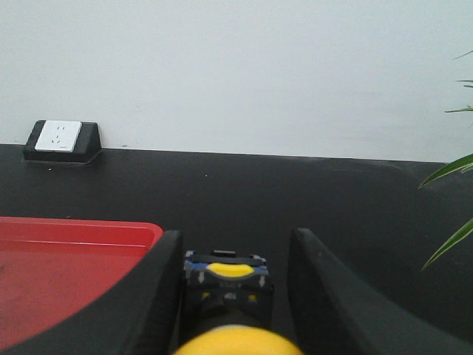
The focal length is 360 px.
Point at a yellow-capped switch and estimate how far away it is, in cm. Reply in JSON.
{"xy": [227, 270], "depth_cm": 10.8}
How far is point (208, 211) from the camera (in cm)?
67.9
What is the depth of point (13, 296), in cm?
48.0
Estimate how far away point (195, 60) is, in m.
0.82
